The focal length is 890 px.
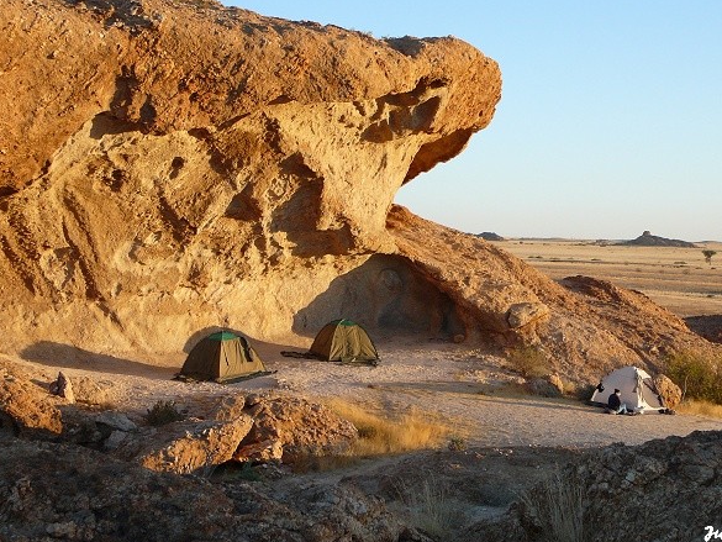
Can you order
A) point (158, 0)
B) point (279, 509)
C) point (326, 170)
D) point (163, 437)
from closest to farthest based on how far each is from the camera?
point (279, 509) → point (163, 437) → point (158, 0) → point (326, 170)

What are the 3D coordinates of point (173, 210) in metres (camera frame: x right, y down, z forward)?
(-4.31, -1.39, 20.54)

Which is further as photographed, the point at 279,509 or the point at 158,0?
the point at 158,0

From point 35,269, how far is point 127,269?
2091 mm

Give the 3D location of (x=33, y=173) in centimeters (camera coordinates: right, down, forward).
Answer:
(-644, -192, 1760)

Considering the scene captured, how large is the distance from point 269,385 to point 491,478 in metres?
8.33

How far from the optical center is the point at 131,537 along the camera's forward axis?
619cm

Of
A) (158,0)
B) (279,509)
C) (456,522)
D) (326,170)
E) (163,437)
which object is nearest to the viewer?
(279,509)

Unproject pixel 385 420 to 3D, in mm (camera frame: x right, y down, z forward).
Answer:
(481, 2908, 17400)

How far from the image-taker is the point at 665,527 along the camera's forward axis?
6994 millimetres

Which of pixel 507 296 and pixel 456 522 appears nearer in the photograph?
pixel 456 522

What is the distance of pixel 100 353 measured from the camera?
66.3 feet

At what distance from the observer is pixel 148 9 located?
18123mm

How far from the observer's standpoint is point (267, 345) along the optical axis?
23545 mm

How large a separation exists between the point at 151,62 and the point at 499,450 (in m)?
10.3

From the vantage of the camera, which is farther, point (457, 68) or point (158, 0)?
point (457, 68)

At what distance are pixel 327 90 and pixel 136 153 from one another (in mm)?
4584

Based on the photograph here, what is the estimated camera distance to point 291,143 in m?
21.6

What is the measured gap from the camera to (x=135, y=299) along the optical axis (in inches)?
830

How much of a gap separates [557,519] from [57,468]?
13.5ft

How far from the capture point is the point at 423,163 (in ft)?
97.2

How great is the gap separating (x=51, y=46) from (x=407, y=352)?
12172 mm

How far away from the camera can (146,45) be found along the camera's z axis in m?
17.9
